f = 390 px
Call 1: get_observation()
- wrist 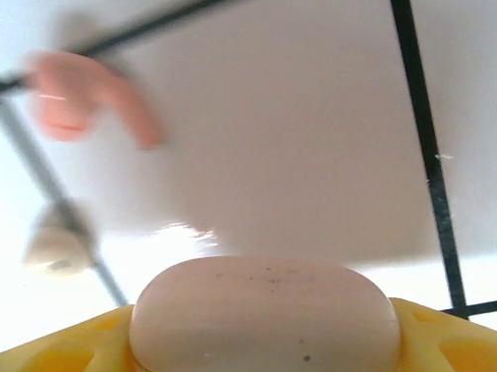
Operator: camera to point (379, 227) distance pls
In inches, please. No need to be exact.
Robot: 4in
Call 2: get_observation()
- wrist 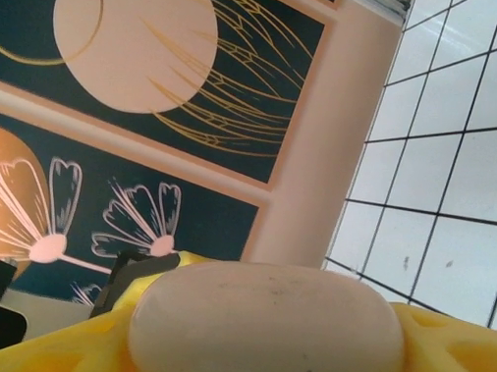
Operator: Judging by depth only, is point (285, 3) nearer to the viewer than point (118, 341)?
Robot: no
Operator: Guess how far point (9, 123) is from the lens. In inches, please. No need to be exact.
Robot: 22in
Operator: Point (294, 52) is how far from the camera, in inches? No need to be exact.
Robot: 27in
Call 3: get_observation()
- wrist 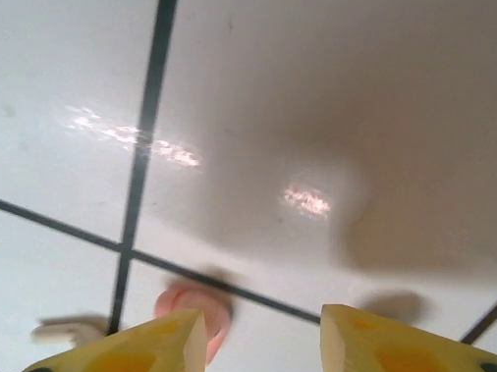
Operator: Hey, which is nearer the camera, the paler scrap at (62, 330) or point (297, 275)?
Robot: point (297, 275)
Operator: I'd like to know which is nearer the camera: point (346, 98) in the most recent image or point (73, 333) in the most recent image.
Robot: point (346, 98) in the most recent image
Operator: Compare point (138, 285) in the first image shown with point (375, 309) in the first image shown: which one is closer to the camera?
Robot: point (375, 309) in the first image shown
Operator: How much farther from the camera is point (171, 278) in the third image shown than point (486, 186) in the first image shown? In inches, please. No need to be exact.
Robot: 1in
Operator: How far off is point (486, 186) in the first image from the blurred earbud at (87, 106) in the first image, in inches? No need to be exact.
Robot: 4in
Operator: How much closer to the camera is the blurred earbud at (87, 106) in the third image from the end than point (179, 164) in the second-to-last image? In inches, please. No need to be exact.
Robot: 22in
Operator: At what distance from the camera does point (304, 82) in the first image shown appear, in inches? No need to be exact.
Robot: 3in
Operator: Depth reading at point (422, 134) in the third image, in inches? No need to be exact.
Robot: 3in
